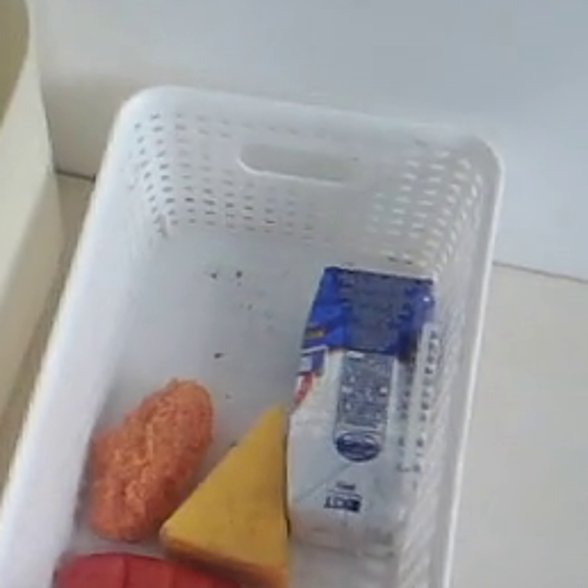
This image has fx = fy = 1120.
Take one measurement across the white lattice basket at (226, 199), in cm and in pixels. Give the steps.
True size ≈ 14.5 cm
Edge pixels: (50, 342), (462, 429)
Size in pixels = sqrt((462 - 50)^2 + (429 - 342)^2) = 421 px
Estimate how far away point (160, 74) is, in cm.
44.2
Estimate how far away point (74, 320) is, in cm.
40.8
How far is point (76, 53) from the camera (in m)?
0.448
